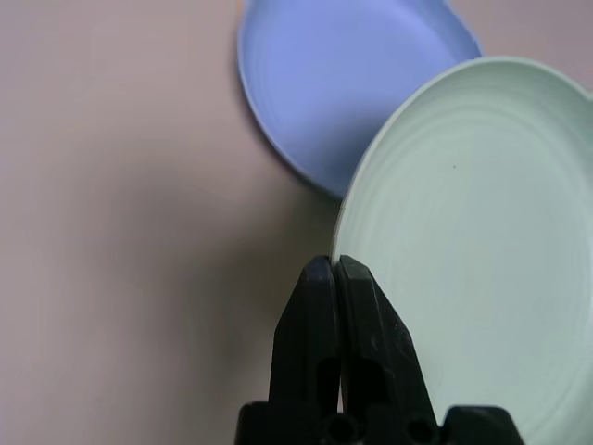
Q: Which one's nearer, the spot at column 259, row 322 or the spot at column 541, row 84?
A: spot at column 541, row 84
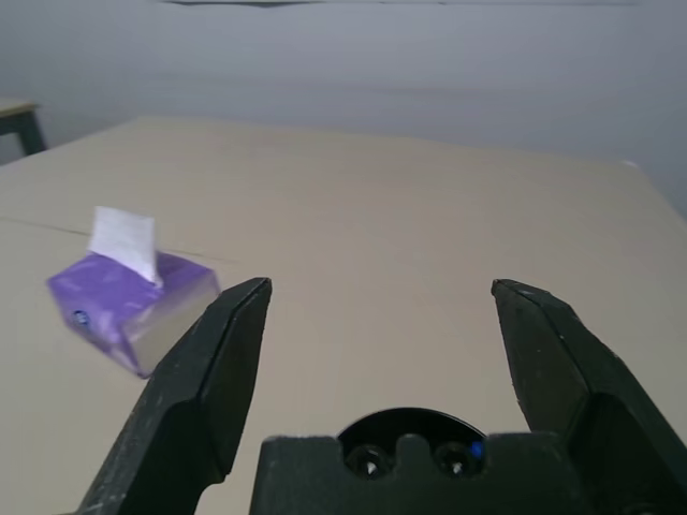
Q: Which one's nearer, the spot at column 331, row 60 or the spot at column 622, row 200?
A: spot at column 622, row 200
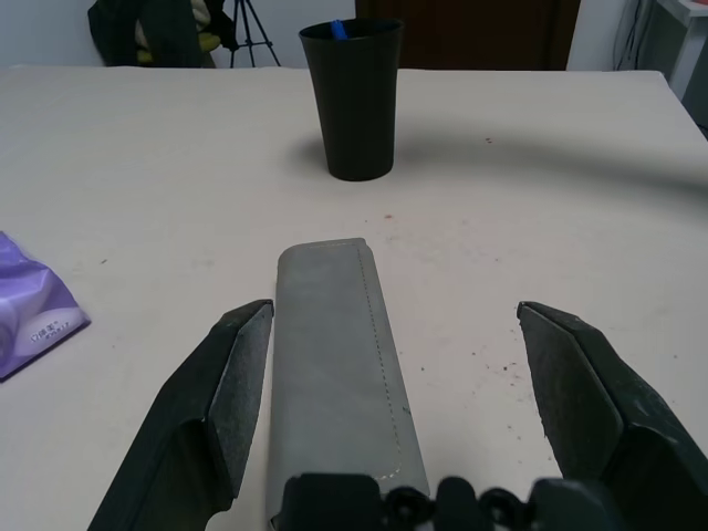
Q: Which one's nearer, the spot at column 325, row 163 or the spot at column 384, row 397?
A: spot at column 384, row 397
